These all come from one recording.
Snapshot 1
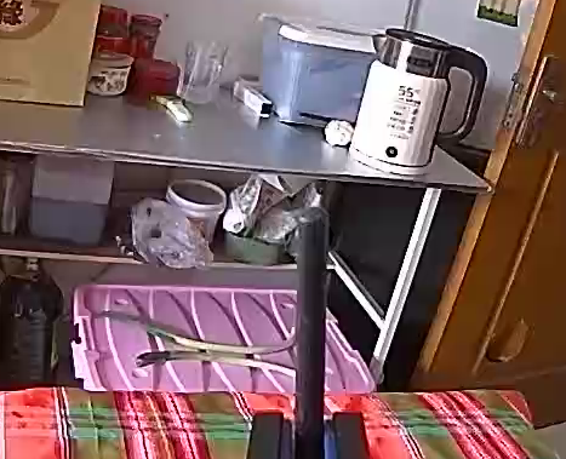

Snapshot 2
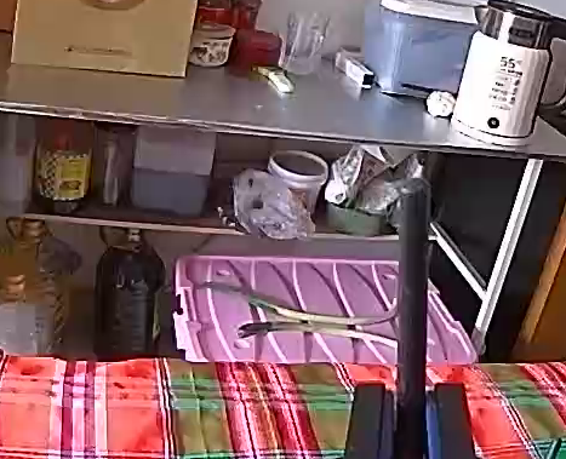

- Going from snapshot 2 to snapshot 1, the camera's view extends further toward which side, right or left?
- Right
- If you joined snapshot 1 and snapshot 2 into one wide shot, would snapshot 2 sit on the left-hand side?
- Yes
